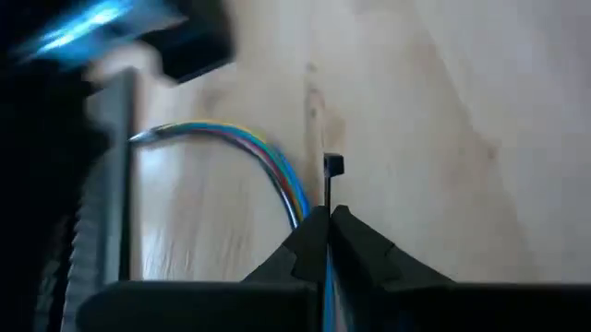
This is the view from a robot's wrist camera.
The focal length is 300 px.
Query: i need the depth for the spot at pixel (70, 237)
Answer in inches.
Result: 10 inches
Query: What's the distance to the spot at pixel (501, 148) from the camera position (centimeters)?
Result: 15 centimeters
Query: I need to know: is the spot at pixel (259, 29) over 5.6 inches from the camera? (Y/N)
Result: Y
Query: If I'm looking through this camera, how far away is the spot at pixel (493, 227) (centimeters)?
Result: 13 centimeters
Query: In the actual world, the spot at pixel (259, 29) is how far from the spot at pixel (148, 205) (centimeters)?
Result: 19 centimeters
